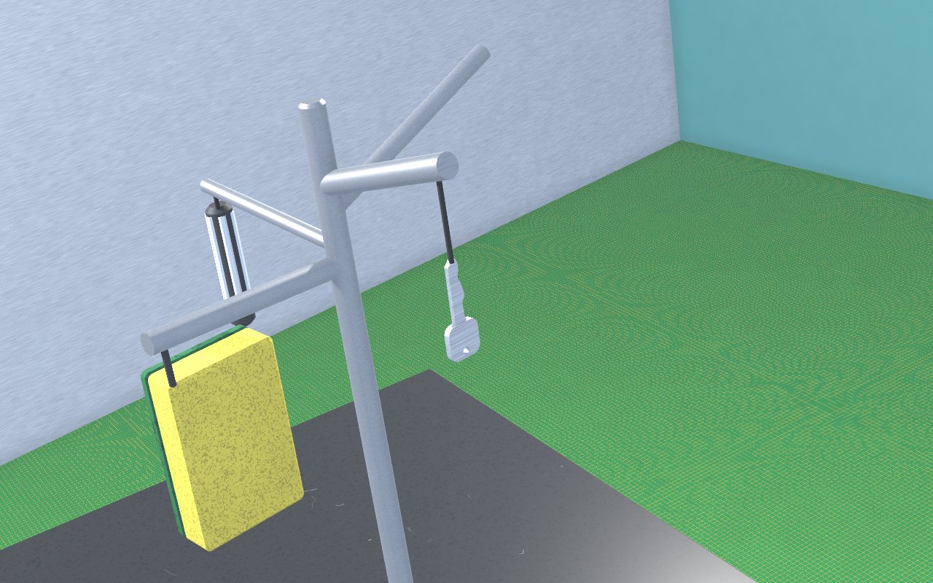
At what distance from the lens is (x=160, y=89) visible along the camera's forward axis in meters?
3.20

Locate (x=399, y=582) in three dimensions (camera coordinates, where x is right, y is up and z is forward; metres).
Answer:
(-0.039, -0.169, 0.916)

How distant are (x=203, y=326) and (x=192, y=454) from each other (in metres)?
0.07

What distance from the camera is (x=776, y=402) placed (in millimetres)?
2990

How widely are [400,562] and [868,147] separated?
310.8 centimetres

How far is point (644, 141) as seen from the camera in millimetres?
4198

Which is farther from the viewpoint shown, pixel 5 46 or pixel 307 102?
pixel 5 46

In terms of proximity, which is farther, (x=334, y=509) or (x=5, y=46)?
(x=5, y=46)

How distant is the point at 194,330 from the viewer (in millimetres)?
774

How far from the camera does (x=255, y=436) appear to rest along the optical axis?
32.32 inches

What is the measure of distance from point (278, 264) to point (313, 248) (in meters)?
0.10

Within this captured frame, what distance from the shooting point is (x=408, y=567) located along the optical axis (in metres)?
0.92

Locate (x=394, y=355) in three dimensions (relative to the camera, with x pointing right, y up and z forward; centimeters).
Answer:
(-15.4, -13.6, 337.8)

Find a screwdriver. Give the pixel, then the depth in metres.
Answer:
(228, 253), 0.920 metres

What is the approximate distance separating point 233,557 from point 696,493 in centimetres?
165.9

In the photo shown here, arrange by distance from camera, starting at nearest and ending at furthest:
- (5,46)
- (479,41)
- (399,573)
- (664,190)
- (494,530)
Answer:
(399,573) → (494,530) → (5,46) → (479,41) → (664,190)

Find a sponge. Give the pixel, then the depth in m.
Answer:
[224, 436], 0.807 m

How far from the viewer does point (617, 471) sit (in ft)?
9.35

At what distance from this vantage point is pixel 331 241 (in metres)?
0.82
